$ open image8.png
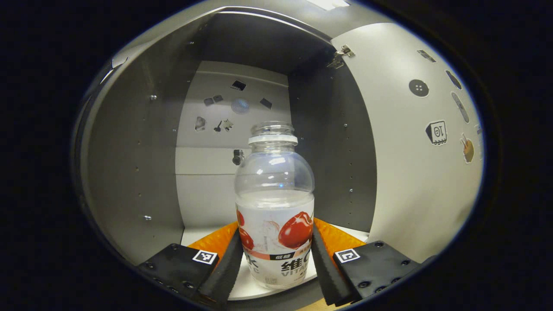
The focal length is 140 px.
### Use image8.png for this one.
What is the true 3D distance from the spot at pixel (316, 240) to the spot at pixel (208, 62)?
A string stretched from the spot at pixel (316, 240) to the spot at pixel (208, 62) would measure 612 mm.

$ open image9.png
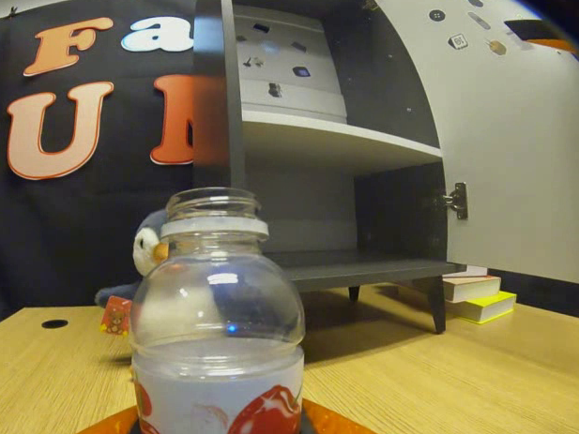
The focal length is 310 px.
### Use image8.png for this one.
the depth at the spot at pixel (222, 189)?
The distance from the camera to the spot at pixel (222, 189) is 317 mm.

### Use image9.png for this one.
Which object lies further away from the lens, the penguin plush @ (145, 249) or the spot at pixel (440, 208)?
Seen from the camera, of the penguin plush @ (145, 249) and the spot at pixel (440, 208) the further one is the spot at pixel (440, 208).

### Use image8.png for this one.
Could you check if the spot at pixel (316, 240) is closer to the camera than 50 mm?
no

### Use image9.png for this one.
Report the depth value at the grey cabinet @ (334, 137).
The range from the camera to the grey cabinet @ (334, 137) is 369 mm.

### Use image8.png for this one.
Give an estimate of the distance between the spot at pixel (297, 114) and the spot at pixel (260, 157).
In the real scene, the spot at pixel (297, 114) and the spot at pixel (260, 157) are separated by 384 mm, point to point.

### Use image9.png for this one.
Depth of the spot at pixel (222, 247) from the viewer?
The distance from the camera to the spot at pixel (222, 247) comes out to 96 mm.

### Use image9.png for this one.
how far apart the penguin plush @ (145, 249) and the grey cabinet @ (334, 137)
Going straight from the penguin plush @ (145, 249) to the grey cabinet @ (334, 137) covers 275 mm.

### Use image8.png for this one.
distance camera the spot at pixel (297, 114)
Along the camera's viewing axis, the spot at pixel (297, 114) is 436 mm out.

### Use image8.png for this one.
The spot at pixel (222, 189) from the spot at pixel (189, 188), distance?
The spot at pixel (222, 189) and the spot at pixel (189, 188) are 87 mm apart.

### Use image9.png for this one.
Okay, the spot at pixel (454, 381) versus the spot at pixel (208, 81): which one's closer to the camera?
Of the spot at pixel (208, 81) and the spot at pixel (454, 381), the one nearer the lens is the spot at pixel (454, 381).

